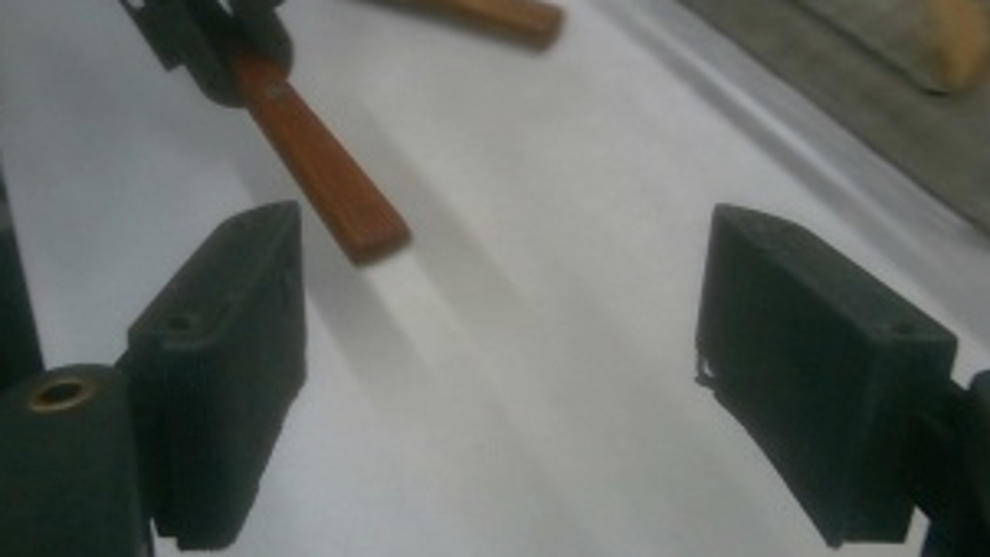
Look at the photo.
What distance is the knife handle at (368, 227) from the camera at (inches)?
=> 7 inches
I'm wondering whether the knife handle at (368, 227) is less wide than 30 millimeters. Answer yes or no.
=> yes
